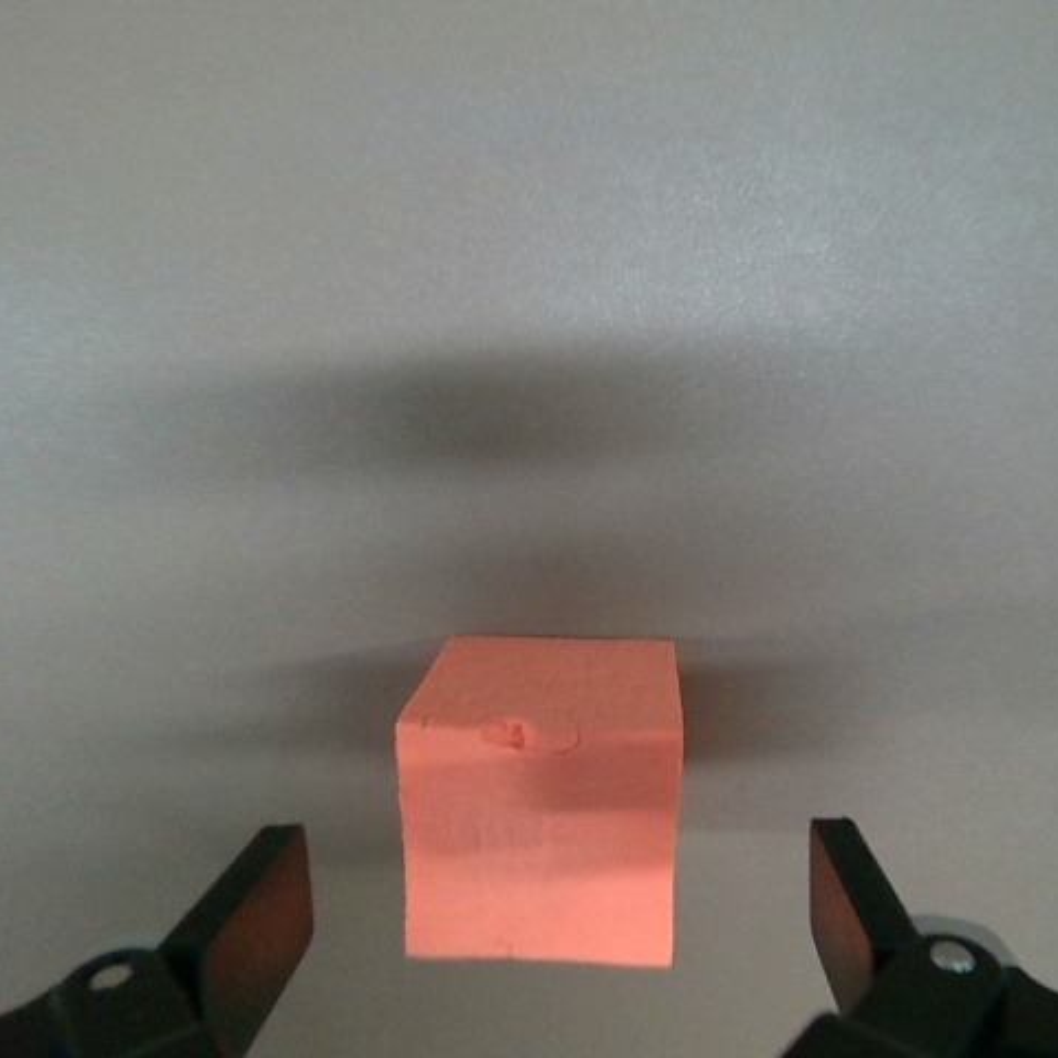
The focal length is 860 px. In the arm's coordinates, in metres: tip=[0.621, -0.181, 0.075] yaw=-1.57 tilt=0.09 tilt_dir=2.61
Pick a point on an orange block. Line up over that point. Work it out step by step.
Orange block: at (541, 805)
Spot straight below the gripper: (569, 803)
Offset right in the image ~ -0.006 m
Offset up in the image ~ 0.000 m
Image right, in the arm's axes = (cos(yaw), sin(yaw)) = (cos(-1.57), sin(-1.57)) = (0.001, -1.000)
Image up, in the arm's axes = (-sin(yaw), cos(yaw)) = (1.000, 0.001)
Move = offset right * image right + offset up * image up = -0.006 * (0.001, -1.000) + 0.000 * (1.000, 0.001) = (0.000, 0.006) m
Target = tip + move = (0.621, -0.181) + (0.000, 0.006) = (0.621, -0.175) m
Distance to move = sqrt(0.000**2 + 0.006**2) = 0.006 m
Lined up before moving (within 0.02 m)? 0.006 < 0.02, so yes
